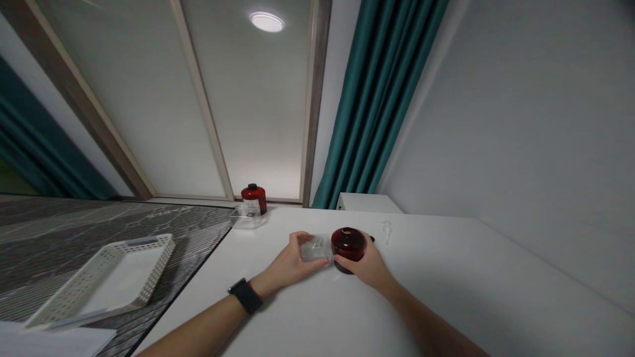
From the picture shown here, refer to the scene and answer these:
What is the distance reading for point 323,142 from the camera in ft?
3.867

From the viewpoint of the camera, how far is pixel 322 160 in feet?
4.138

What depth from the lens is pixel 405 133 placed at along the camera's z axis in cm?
114.0

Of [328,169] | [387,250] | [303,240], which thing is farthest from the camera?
[328,169]

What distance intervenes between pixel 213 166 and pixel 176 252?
1213 mm

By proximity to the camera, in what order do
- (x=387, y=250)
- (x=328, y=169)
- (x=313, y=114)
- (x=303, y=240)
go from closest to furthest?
(x=303, y=240)
(x=387, y=250)
(x=313, y=114)
(x=328, y=169)

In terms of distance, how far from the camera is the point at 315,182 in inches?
56.37

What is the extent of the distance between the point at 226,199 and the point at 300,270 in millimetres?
1888

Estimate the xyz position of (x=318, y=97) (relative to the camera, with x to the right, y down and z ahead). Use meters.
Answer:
(0.010, -0.732, 1.023)

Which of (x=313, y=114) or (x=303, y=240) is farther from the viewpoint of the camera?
(x=313, y=114)

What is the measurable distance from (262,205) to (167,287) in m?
0.428

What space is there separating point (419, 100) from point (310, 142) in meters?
0.798

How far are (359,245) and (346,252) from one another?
1.28 inches

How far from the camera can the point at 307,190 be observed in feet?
5.064

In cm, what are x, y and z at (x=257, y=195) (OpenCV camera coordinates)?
(-19.5, 6.5, 51.0)

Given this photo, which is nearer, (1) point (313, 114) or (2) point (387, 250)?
(2) point (387, 250)

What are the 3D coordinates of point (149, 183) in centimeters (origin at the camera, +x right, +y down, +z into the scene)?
(-185.6, 4.5, 172.5)

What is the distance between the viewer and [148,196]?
185.9cm

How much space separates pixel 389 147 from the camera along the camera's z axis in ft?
3.641

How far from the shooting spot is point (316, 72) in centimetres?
94.3

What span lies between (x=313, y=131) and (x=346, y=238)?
3.527 ft

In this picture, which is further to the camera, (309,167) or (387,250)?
(309,167)

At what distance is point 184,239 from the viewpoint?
645mm
